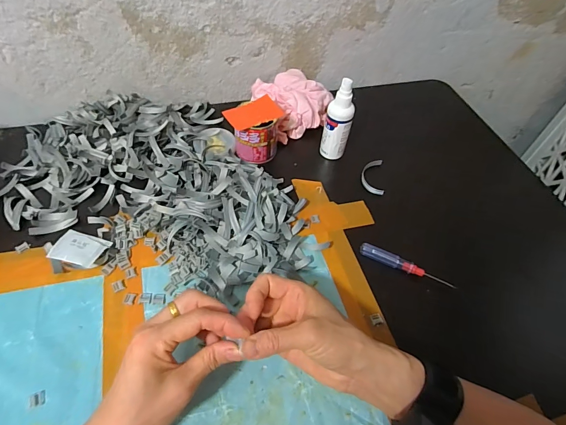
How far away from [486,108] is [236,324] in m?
0.833

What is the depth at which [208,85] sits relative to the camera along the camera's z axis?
0.593m

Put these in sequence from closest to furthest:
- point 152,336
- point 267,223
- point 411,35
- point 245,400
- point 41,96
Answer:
point 152,336 → point 245,400 → point 267,223 → point 41,96 → point 411,35

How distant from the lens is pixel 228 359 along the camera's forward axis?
0.918ft

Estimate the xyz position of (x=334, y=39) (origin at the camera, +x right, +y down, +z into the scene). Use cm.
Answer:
(8.9, -30.1, 59.1)

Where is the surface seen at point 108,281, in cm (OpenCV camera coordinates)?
(-20.5, 8.1, 39.9)

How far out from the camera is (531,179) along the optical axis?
0.574 m

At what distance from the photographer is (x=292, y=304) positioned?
1.045 feet

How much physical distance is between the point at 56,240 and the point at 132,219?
9.0 cm

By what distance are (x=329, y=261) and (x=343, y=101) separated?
0.220 m

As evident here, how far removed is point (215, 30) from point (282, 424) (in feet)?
1.758

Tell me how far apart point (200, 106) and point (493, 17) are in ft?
1.908

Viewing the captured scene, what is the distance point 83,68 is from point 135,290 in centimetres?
35.9

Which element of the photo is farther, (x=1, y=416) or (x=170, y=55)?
(x=170, y=55)

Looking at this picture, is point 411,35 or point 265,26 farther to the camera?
point 411,35

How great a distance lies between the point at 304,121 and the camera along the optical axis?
563 millimetres

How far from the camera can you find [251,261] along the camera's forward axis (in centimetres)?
42.0

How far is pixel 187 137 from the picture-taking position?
534 mm

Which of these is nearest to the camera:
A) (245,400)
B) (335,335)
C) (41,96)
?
(335,335)

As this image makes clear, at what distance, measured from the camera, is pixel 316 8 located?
0.543m

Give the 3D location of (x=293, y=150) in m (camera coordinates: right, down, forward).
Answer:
(0.018, -0.106, 0.580)

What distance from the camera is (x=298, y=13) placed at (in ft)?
1.773

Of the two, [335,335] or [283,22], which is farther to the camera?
[283,22]
